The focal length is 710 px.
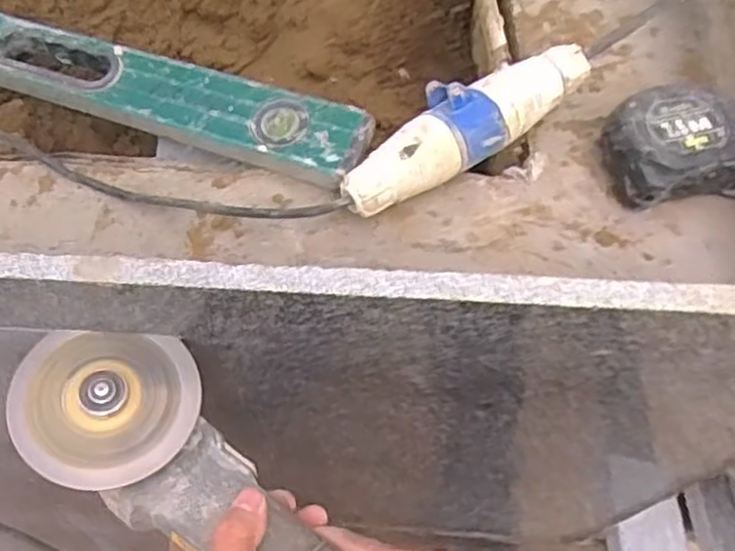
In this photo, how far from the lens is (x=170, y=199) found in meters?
0.498

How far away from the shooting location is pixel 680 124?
552 mm

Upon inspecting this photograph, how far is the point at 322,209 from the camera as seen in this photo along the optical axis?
19.75 inches

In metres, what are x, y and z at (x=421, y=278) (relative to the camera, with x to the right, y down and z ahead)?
(0.024, 0.003, 0.383)

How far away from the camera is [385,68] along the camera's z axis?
2.764 ft

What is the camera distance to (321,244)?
51.6 centimetres

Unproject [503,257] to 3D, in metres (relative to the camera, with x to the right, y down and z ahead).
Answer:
(0.087, -0.011, 0.529)

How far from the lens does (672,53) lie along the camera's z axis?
2.150 feet

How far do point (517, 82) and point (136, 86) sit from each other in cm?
28.4

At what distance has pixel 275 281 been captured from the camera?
0.369 m

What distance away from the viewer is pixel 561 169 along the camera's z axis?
1.875 ft

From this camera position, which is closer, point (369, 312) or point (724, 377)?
point (369, 312)

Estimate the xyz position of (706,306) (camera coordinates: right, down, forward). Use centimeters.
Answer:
(15.9, 1.7, 39.7)

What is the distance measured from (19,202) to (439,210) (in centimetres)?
31.1

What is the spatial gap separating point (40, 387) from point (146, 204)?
184mm

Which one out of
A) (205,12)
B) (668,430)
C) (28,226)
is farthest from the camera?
(205,12)

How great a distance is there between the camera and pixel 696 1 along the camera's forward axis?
2.198 feet

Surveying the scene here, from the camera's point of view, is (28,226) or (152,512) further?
(28,226)

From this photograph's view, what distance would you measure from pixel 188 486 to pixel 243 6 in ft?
1.901

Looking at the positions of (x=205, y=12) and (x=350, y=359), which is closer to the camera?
(x=350, y=359)

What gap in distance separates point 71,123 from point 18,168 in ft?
0.365

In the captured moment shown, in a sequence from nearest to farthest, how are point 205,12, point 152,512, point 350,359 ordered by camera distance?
1. point 152,512
2. point 350,359
3. point 205,12

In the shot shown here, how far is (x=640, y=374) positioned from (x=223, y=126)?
0.326 metres
